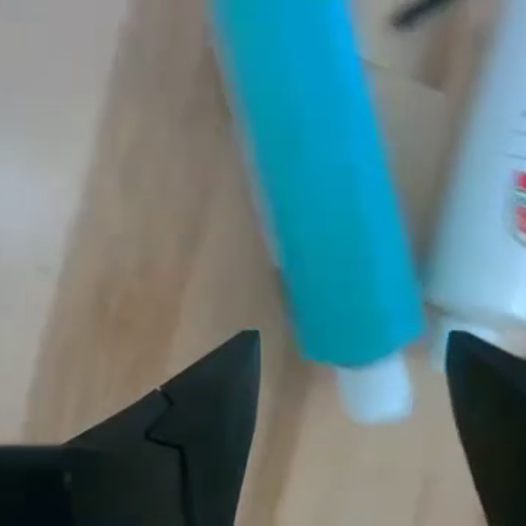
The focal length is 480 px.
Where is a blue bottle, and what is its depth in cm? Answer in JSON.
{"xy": [284, 38], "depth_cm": 14.7}
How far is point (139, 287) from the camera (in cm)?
18.2
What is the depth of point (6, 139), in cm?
16.6
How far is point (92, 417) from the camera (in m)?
0.18
